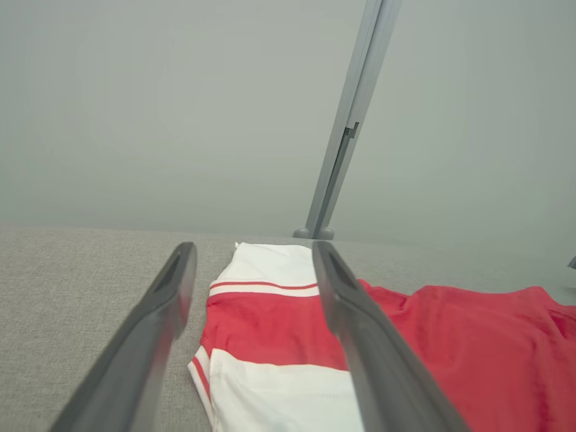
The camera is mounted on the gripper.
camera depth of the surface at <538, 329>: 30 centimeters
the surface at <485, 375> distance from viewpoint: 24 centimeters
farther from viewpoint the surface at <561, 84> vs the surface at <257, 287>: the surface at <561, 84>
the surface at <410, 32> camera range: 62 centimeters
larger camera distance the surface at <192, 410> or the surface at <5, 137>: the surface at <5, 137>
